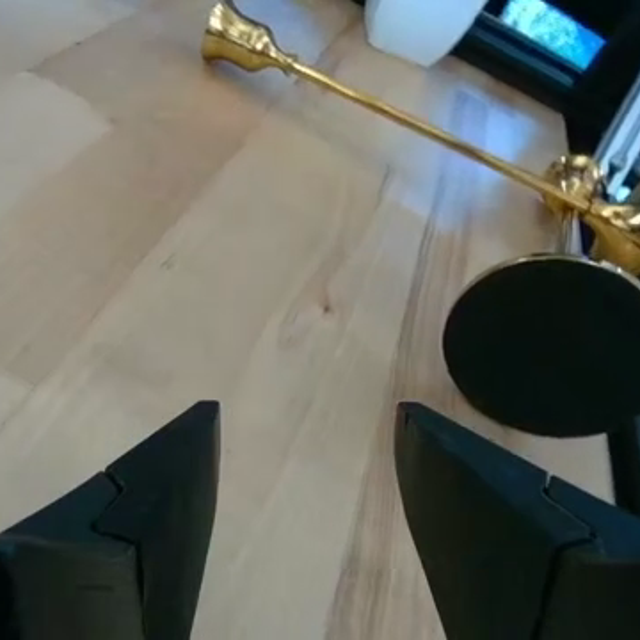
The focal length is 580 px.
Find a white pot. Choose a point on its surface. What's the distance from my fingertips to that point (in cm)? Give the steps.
Where the fingertips would meet: at (305, 426), depth: about 11.0 cm
White pot: at (415, 27), depth: about 39.4 cm
Forward = object depth - fingertip depth = 39.4 - 11.0 = 28.4 cm
Right of the fingertips: about 10.2 cm
Down from the fingertips: about -22.5 cm
Distance = sqrt(forward^2 + right^2 + down^2) = sqrt(28.4^2 + 10.2^2 + (-22.5)^2) = 37.6 cm
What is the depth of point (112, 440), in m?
0.153
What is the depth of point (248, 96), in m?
0.300
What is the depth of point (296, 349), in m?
0.197
